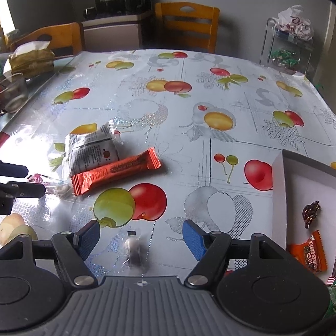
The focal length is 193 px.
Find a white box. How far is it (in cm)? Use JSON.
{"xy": [278, 191], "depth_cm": 20.0}
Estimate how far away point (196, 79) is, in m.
0.41
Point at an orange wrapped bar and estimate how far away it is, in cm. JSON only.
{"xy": [115, 172], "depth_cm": 25.1}
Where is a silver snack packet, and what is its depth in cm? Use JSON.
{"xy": [90, 152], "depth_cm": 26.4}
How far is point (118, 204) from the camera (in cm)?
23.9
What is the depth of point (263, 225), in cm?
20.2
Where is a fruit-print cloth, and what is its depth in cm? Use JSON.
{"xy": [215, 159], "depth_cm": 26.7}
